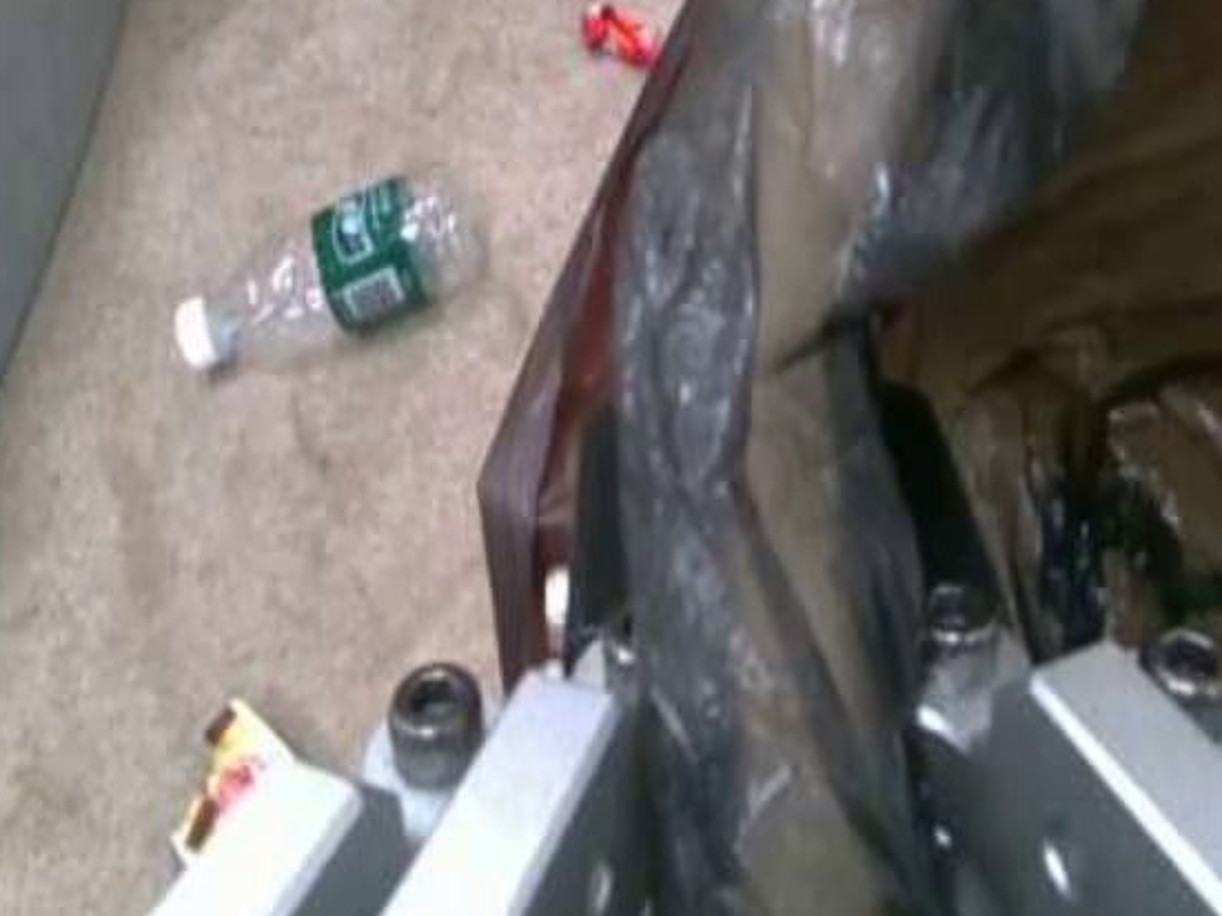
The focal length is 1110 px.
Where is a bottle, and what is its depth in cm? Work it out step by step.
Location: (391, 251)
Edges: (180, 354), (464, 212)
Apparent size = sqrt((464 - 180)^2 + (354 - 212)^2) = 318 px
Actual size: about 19.1 cm
Depth = focal length * actual size / apparent size = 1110 * 19.1 / 318 = 66.7 cm
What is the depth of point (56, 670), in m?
0.631
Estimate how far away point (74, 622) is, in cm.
64.5
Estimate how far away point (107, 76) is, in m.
0.866
